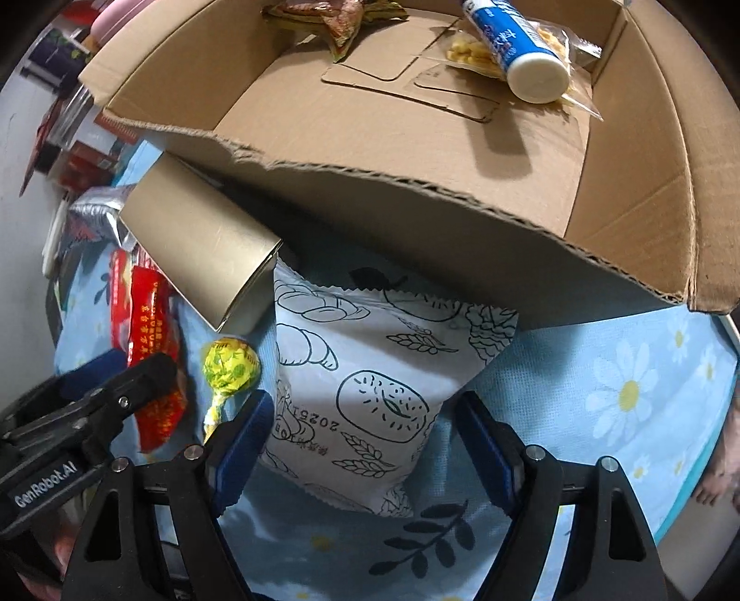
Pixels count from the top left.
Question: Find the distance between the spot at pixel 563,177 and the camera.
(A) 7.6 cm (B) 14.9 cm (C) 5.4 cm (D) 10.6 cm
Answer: D

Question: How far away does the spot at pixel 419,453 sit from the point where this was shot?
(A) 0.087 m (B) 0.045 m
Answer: A

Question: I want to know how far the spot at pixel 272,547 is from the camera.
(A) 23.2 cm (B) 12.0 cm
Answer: B

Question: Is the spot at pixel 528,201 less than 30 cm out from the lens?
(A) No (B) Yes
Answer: B

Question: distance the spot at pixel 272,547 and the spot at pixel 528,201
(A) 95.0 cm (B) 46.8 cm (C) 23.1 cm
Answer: C

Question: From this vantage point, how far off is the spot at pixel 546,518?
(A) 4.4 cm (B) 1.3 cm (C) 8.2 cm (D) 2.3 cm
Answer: A

